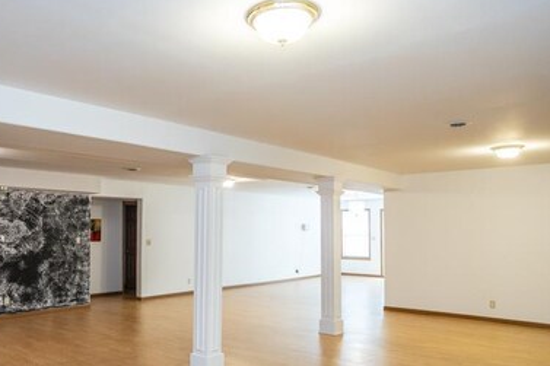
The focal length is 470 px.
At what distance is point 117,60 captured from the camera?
2693 millimetres

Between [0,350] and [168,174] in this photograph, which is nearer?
[0,350]

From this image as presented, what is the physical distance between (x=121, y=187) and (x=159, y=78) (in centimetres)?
626

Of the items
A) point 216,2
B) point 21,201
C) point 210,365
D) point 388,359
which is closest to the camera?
point 216,2

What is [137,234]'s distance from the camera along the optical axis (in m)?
9.18

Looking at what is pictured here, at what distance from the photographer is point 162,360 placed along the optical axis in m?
4.97

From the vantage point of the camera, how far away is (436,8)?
225 cm

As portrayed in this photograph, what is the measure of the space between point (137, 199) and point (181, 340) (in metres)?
3.97

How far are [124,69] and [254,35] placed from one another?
91 centimetres

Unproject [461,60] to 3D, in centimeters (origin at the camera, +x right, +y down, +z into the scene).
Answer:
(105, -70, 293)

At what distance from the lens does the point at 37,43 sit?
2.40 meters

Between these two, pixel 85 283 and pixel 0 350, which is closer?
pixel 0 350

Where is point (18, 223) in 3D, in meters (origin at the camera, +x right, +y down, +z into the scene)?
(-4.33, 0.68, 7.38)

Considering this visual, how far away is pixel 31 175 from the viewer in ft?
23.6

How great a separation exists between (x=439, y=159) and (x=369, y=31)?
16.2 ft

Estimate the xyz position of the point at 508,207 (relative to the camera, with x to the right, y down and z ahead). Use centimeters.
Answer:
(364, 42, 802)

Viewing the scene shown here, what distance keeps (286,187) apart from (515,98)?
6.70 meters

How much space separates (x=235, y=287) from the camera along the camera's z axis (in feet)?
37.0

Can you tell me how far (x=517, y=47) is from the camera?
9.11 ft

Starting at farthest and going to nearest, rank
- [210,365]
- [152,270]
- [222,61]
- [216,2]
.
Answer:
[152,270], [210,365], [222,61], [216,2]

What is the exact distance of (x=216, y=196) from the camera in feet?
15.9

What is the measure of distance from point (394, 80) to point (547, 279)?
231 inches
